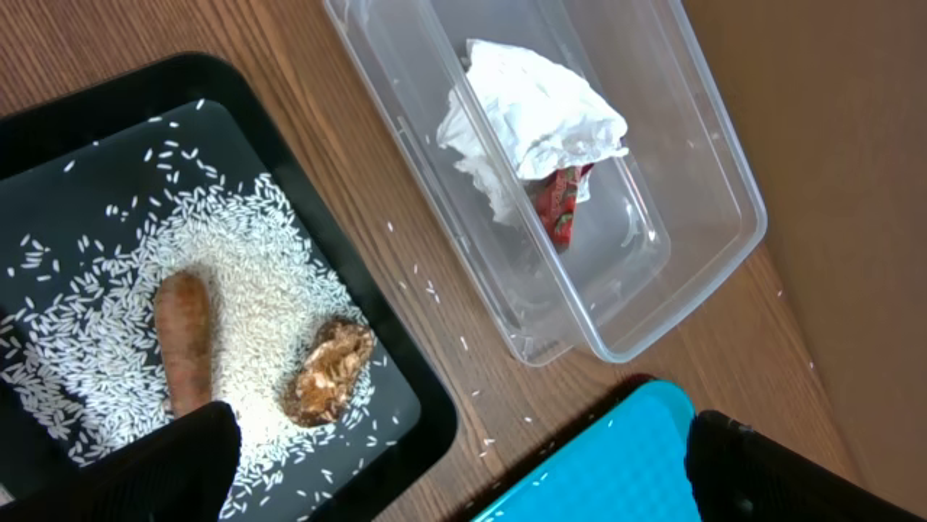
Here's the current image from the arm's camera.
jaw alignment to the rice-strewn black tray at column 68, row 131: Left by 202mm, then up by 27mm
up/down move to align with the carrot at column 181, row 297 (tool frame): Down by 53mm
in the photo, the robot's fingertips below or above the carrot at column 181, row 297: Below
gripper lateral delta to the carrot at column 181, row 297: Left by 149mm
